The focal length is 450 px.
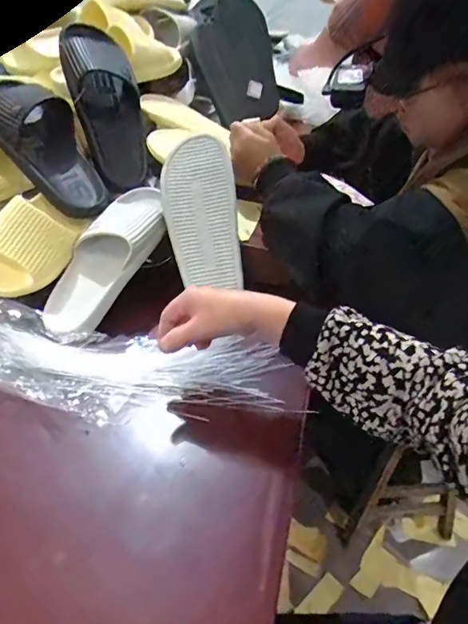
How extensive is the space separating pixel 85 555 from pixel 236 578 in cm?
16.9

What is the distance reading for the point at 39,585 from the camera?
18.93 inches

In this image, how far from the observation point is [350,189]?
2.805 feet

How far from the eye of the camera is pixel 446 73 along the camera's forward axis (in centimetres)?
54.7

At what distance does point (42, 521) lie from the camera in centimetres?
49.6

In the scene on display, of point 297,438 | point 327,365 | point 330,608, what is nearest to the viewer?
point 327,365

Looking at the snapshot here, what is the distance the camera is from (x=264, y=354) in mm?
588

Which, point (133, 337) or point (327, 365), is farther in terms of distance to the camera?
point (133, 337)

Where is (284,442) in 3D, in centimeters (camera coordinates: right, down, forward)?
(6.0, 15.5, 52.9)

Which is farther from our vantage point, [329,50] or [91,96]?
[329,50]

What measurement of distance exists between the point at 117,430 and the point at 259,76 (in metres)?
0.834

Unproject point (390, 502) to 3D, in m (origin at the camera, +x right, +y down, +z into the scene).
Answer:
(0.403, 0.492, 1.150)

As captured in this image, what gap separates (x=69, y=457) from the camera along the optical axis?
50.6cm

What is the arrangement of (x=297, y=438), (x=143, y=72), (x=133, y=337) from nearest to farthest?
(x=297, y=438), (x=133, y=337), (x=143, y=72)

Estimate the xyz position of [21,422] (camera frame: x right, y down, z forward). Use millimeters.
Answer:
(-246, 128, 515)

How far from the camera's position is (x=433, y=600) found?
110.5 cm

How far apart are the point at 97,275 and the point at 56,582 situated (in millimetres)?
379

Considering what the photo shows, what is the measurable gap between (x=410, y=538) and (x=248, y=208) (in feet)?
3.235

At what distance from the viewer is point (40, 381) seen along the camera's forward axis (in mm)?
541

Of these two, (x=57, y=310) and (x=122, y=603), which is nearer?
(x=122, y=603)

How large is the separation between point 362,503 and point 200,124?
103.9 centimetres

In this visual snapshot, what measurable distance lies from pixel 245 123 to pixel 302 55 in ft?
2.321

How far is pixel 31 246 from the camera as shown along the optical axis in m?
0.609
